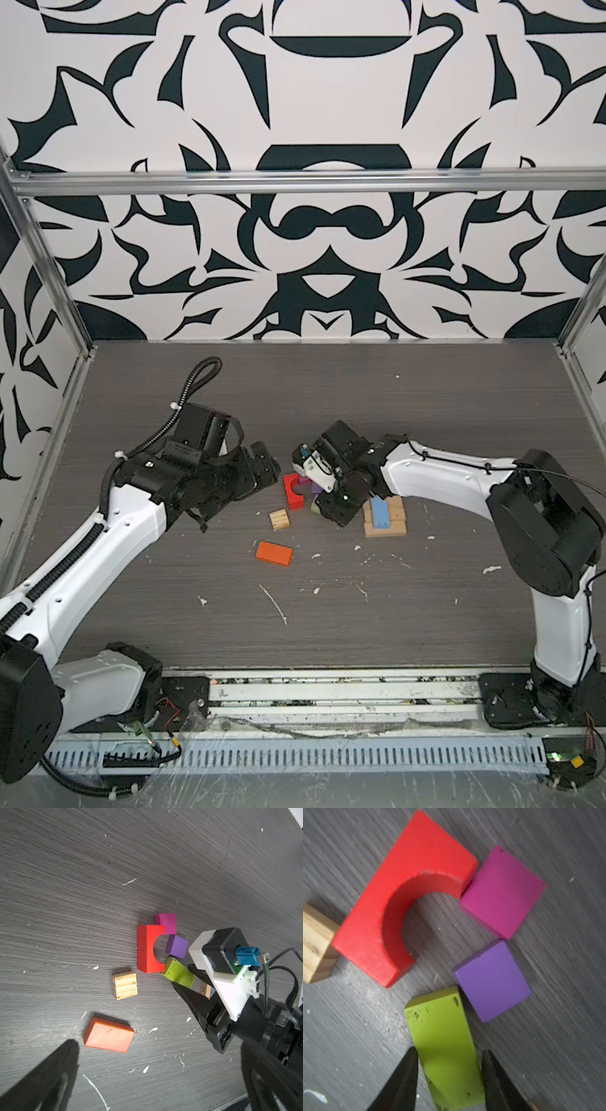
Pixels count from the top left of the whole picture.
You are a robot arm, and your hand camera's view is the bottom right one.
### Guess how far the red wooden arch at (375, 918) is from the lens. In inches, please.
I'd estimate 2.6 in.

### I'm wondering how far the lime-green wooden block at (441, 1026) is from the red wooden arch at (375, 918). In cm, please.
About 5.7 cm, straight-line.

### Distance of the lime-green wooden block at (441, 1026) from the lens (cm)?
It's 8.6 cm away.

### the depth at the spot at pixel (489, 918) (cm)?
About 8.1 cm from the camera.

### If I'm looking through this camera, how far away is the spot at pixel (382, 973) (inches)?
The camera is 2.7 in from the spot at pixel (382, 973).

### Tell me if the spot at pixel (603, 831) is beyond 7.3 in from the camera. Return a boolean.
false

